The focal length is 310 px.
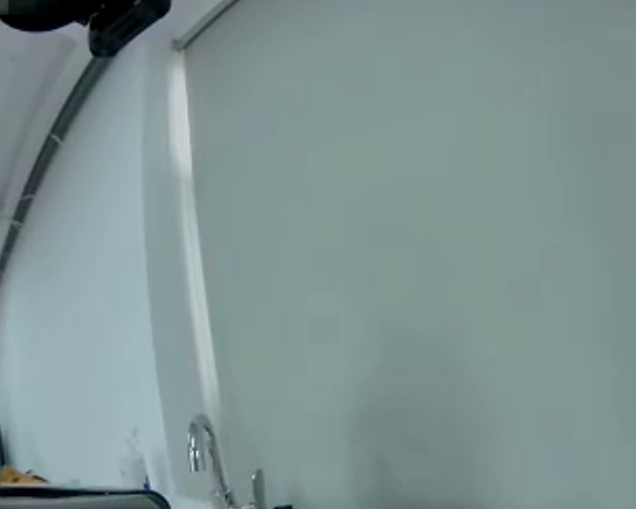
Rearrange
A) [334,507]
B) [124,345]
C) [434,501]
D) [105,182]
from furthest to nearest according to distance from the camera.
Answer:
[105,182]
[124,345]
[334,507]
[434,501]

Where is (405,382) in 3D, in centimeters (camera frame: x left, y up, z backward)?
(-17.5, -23.8, -56.6)

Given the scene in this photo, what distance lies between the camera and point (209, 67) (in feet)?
3.791

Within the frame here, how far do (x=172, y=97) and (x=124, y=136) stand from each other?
0.250 m

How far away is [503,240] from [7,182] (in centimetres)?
310.9

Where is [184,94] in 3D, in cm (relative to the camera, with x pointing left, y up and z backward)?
(50.8, 66.6, -119.9)

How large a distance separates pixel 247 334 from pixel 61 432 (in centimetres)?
119.7

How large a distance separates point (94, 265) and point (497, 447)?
130.8cm

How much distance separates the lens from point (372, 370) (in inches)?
23.78

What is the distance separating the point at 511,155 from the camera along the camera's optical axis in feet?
1.890

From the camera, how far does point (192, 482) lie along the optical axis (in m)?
0.602

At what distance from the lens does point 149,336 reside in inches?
28.71

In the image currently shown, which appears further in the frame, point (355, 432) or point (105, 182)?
point (105, 182)

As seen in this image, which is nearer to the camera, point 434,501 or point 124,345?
point 434,501

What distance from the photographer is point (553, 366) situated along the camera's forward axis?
454 mm

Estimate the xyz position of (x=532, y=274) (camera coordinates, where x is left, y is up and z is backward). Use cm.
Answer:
(-37.3, -1.7, -51.1)

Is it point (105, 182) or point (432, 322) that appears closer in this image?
point (432, 322)

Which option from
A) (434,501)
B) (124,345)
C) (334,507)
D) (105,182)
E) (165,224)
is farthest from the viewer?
(105,182)

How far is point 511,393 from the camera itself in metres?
0.473

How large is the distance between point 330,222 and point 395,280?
205 mm

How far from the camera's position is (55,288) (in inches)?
49.45

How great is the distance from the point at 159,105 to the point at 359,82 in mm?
755

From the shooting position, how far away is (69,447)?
37.19 inches
